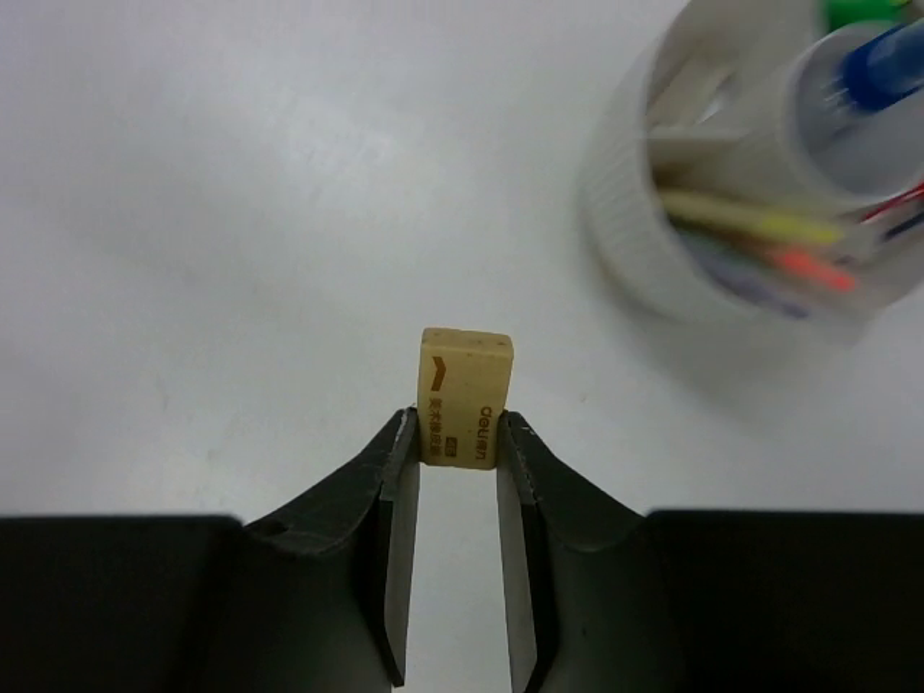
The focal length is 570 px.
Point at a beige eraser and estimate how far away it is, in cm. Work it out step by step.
Position in the image: (467, 367)
Endpoints: (454, 465), (469, 332)
Size in pixels = sqrt((469 - 454)**2 + (465 - 332)**2) = 134 px
Physical size ~ 3.3 cm
Distance = focal length * physical size / size in pixels = 570 * 3.3 / 134 = 14.0 cm
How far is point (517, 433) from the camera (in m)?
0.123
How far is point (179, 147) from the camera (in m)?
0.290
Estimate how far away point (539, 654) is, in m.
0.067
